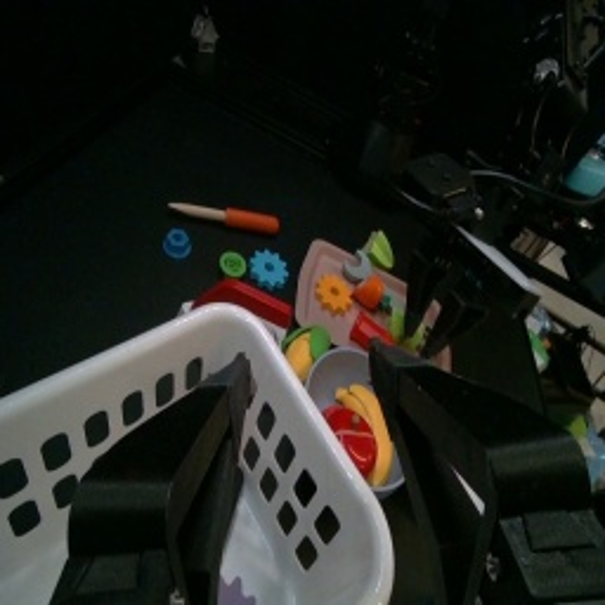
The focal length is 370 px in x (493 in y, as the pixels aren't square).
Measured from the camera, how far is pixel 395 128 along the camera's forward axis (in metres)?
0.63

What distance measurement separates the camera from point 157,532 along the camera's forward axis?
63 millimetres

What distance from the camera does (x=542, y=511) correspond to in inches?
2.49

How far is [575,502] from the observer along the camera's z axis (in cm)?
6.3

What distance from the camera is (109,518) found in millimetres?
63

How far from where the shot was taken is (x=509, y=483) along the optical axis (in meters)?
0.06

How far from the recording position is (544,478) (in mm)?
63
